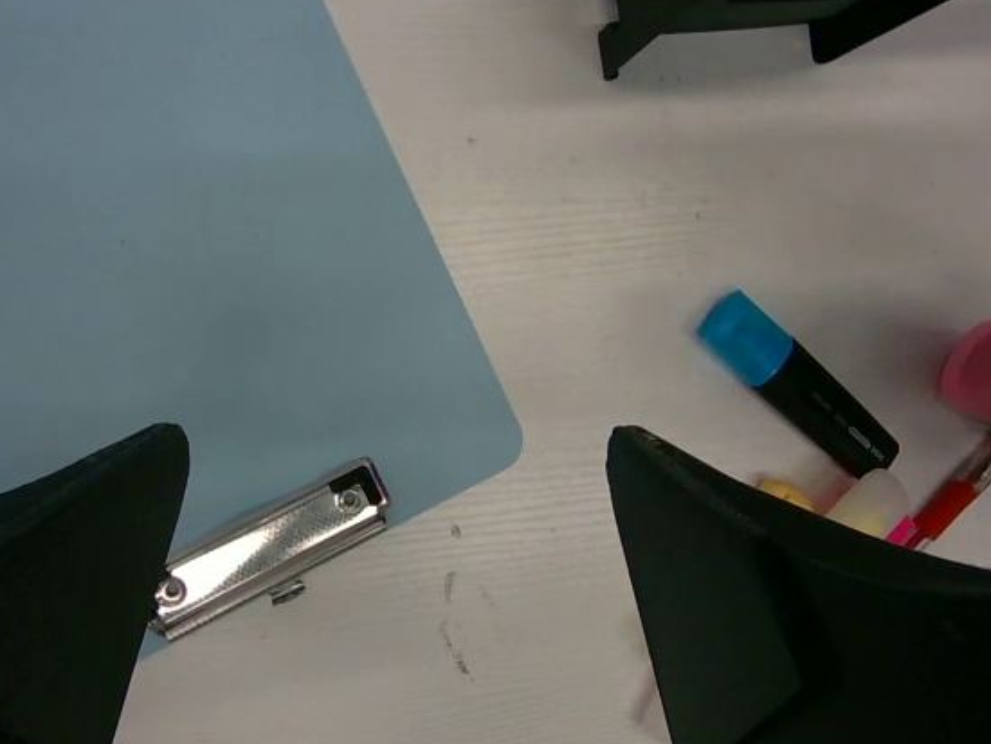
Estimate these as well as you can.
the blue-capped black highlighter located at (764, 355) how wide It's about 25 mm across.
